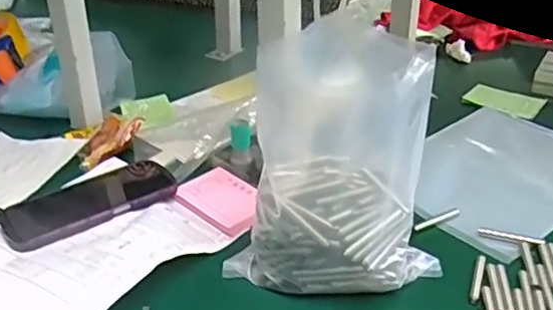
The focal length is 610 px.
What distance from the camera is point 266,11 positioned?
55.2cm

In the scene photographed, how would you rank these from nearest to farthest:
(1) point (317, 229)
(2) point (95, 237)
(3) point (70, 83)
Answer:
(1) point (317, 229)
(2) point (95, 237)
(3) point (70, 83)

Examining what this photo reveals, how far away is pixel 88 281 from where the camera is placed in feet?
1.68

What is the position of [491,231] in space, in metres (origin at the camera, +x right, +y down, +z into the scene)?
(0.209, 0.074, 0.598)

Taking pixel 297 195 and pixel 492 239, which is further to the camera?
pixel 492 239

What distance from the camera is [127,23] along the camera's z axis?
1.30m

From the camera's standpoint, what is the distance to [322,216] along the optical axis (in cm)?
49.3

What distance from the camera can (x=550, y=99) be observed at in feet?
2.84

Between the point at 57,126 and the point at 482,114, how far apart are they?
56.9 centimetres

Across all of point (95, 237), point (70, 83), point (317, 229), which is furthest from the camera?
point (70, 83)

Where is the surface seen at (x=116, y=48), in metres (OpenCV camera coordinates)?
(-0.219, -0.146, 0.843)

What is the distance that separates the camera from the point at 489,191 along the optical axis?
2.165 feet

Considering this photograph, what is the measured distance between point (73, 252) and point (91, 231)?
3.9 cm

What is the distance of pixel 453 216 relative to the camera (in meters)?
0.62

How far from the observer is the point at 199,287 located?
530 mm

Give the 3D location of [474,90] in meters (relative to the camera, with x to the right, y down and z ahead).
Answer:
(0.285, -0.093, 0.884)

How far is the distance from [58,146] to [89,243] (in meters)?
0.22

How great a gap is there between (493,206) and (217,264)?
0.957ft

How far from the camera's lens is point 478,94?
874 mm

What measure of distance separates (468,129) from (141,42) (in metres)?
0.70

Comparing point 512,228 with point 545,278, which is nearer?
point 545,278

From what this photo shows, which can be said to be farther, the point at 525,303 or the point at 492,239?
the point at 492,239

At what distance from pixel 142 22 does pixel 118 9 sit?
0.10m
